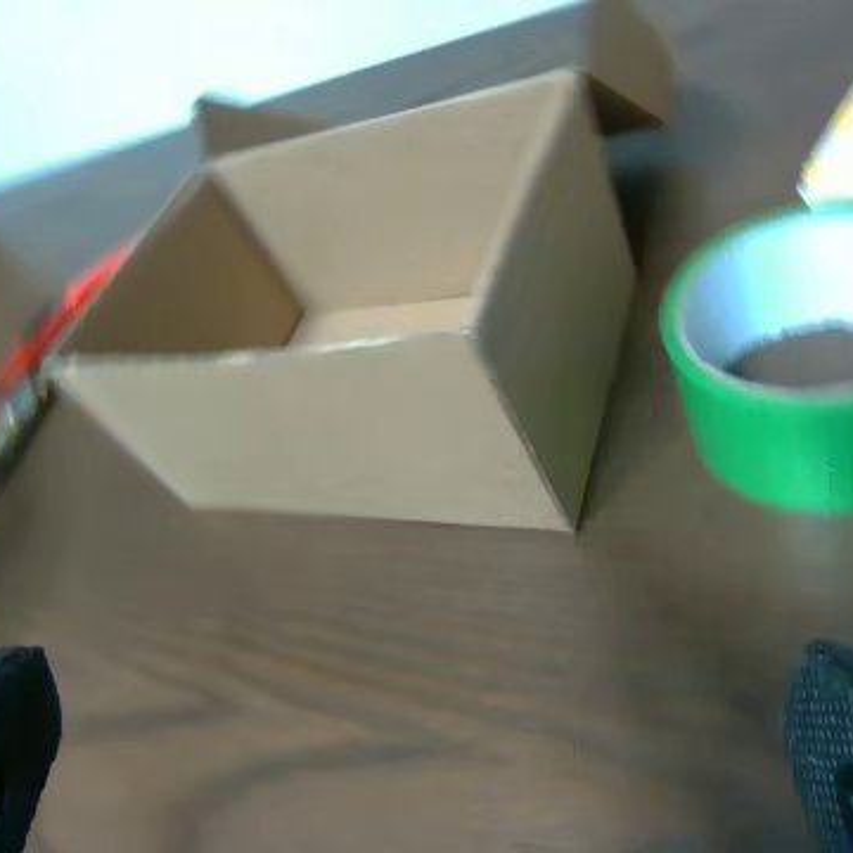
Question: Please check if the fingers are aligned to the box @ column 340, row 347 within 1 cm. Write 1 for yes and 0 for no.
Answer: 0

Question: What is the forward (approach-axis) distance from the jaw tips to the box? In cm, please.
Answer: around 13.4 cm

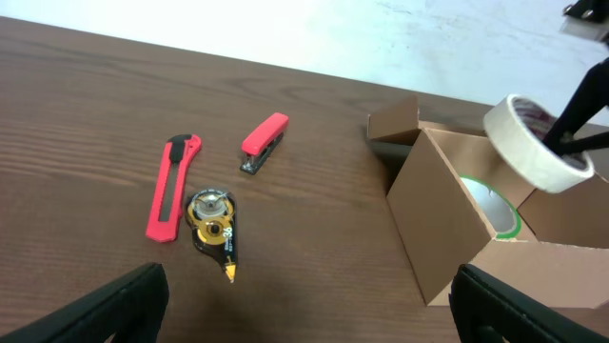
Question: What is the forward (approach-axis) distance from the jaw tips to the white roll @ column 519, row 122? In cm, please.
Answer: around 16.3 cm

